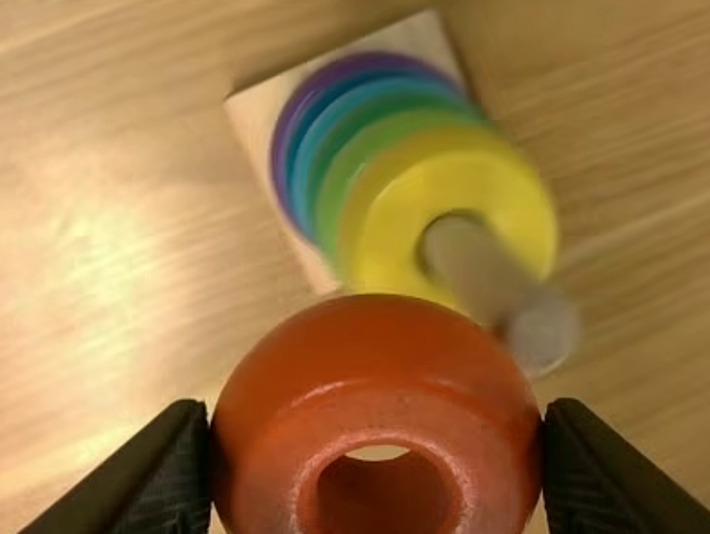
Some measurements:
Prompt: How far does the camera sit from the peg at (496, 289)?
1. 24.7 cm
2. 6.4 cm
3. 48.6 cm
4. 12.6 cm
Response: 4

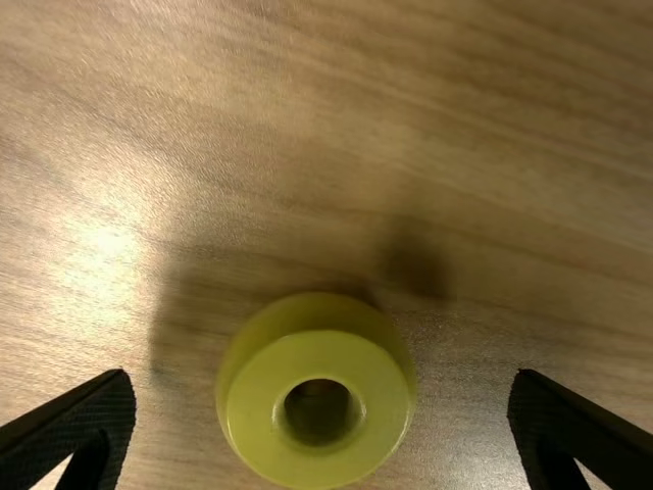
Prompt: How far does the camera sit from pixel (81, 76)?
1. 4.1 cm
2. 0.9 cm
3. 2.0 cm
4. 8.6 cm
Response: 4

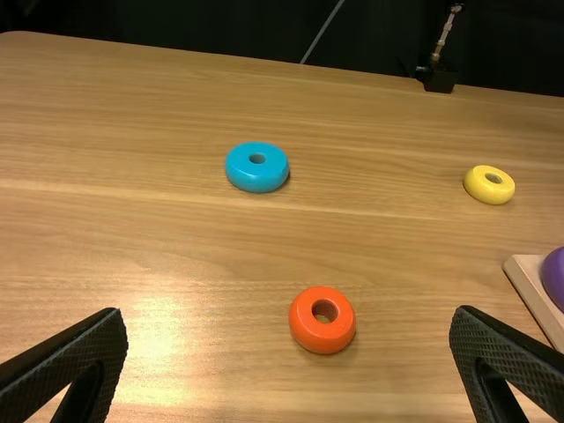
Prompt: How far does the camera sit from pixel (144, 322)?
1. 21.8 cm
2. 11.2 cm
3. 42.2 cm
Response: 1

